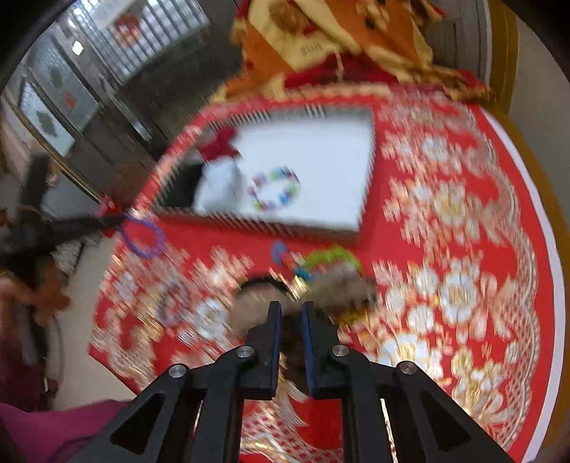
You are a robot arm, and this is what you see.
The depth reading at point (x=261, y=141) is 0.35 meters.
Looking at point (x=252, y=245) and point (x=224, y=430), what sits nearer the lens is point (x=224, y=430).
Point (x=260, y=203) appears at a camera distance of 0.28 meters.
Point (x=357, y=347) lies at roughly 0.18 meters from the camera.
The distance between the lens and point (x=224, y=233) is 0.28 meters.
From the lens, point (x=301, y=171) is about 0.28 meters away.
